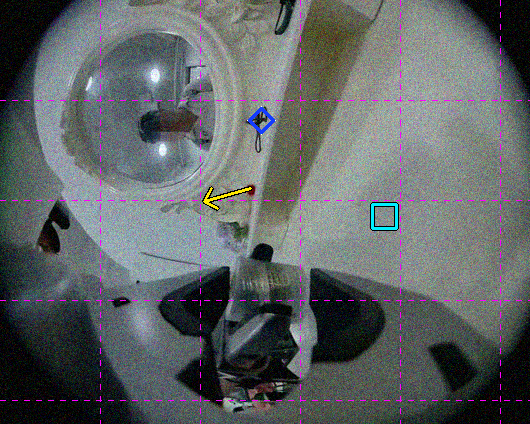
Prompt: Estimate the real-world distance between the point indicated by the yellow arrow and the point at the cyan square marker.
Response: Approx. 15.6 inches.

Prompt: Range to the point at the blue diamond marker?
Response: Approx. 7.2 inches.

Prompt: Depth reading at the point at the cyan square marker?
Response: Approx. 3.4 inches.

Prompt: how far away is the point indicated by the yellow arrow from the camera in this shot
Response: Approx. 13.9 inches.

